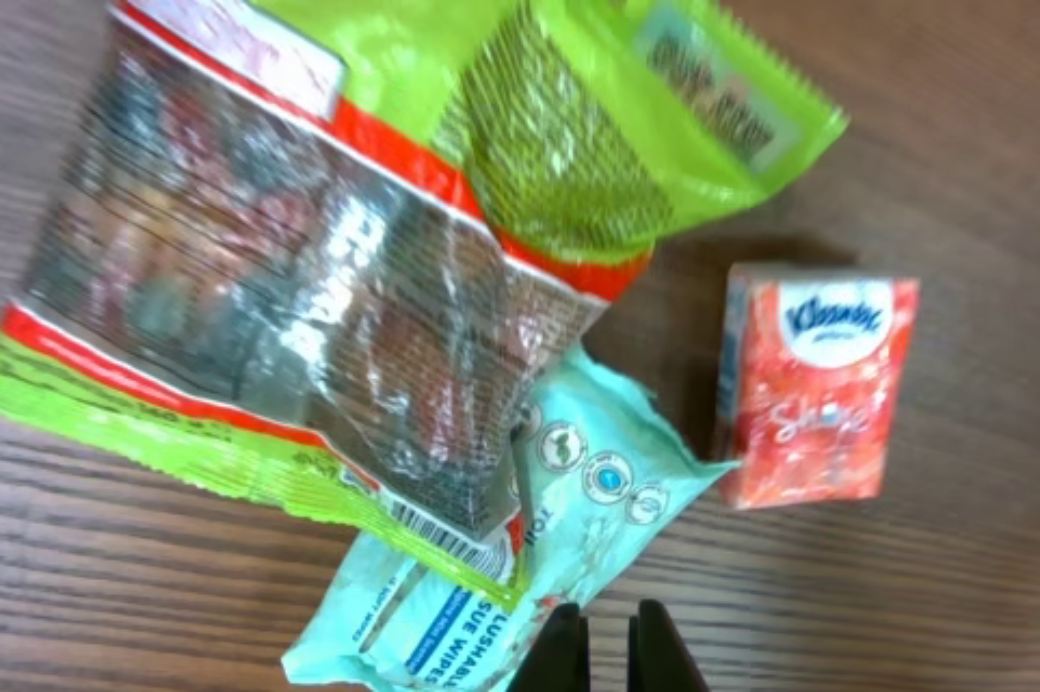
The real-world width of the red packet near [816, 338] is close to 5.3 centimetres.
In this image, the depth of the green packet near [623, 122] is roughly 14.6 centimetres.
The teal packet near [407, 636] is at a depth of 19.1 centimetres.
